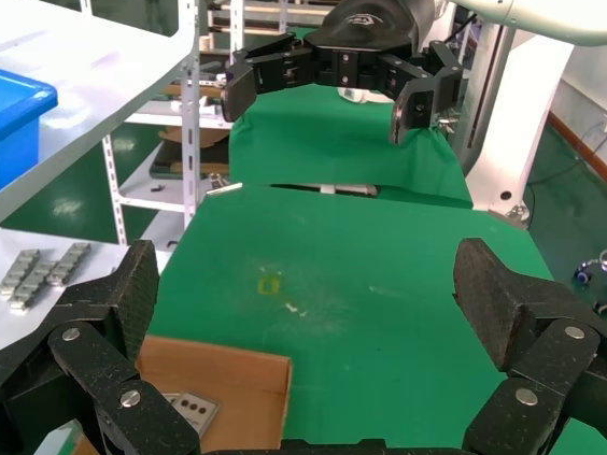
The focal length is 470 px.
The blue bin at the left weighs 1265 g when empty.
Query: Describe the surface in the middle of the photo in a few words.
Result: A flat green tabletop
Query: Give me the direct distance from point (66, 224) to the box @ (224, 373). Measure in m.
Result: Approximately 1.899 meters.
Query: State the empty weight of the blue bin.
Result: 1265 g
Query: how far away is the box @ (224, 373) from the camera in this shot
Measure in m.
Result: Approximately 0.526 meters.
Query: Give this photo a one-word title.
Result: Robotics
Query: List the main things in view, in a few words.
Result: Black grippers, cardboard box, blue bin, white shelves
